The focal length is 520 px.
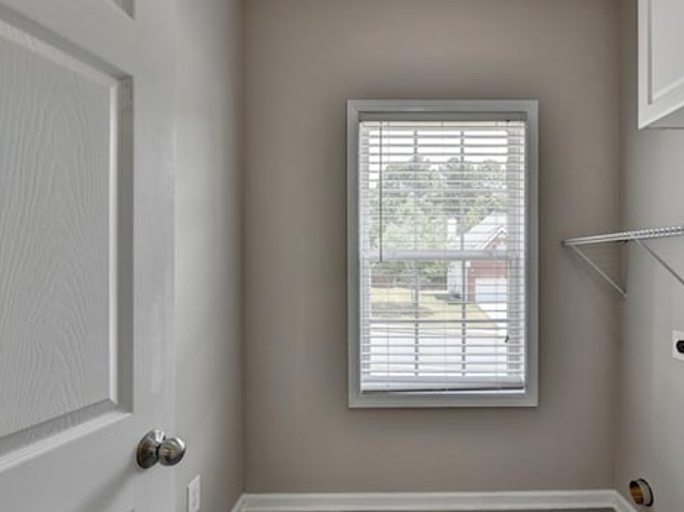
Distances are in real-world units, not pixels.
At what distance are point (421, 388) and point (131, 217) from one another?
67.9 inches

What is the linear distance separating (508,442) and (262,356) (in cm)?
121

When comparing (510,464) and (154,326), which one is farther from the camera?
(510,464)

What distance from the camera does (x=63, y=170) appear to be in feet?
2.57

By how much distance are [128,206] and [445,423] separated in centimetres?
189

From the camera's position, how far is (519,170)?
7.60 ft

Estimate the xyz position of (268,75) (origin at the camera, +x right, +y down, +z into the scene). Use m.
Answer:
(-0.33, -0.83, 2.46)

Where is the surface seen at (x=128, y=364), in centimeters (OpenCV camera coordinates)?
(-36, 18, 91)

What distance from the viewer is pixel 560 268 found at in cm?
234

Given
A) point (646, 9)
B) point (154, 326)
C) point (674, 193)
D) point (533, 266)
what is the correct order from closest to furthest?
1. point (154, 326)
2. point (646, 9)
3. point (674, 193)
4. point (533, 266)

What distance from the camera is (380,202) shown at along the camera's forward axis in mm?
2369

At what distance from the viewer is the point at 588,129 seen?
233cm

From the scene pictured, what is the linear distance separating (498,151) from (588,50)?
64 cm

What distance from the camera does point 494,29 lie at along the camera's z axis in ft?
7.77

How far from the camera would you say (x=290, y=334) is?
2.44m

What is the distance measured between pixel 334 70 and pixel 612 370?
1900mm

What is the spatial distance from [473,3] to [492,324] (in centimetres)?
147

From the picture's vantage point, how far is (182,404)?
176 cm

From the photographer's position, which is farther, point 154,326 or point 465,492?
point 465,492

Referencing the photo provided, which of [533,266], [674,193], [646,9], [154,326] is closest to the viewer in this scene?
[154,326]

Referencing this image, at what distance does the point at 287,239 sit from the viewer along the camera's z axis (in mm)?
2442

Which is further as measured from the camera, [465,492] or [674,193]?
[465,492]

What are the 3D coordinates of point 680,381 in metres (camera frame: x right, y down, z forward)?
(1.26, 0.47, 1.82)
